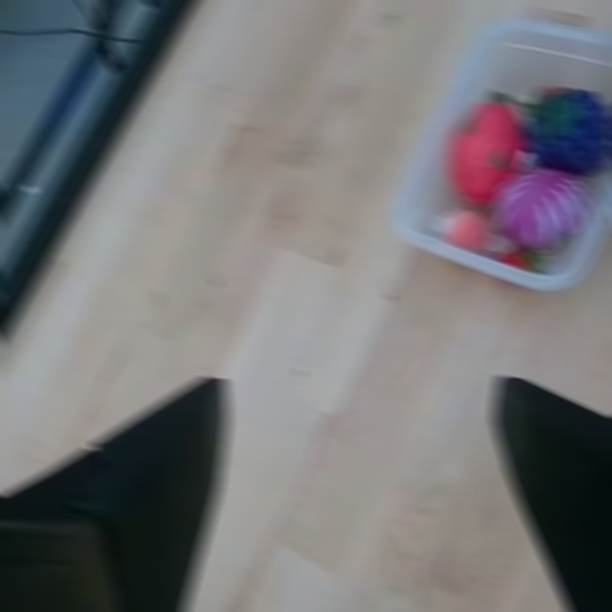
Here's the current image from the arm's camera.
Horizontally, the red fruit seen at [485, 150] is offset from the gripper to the right.
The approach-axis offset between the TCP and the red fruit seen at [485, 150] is 269 mm.
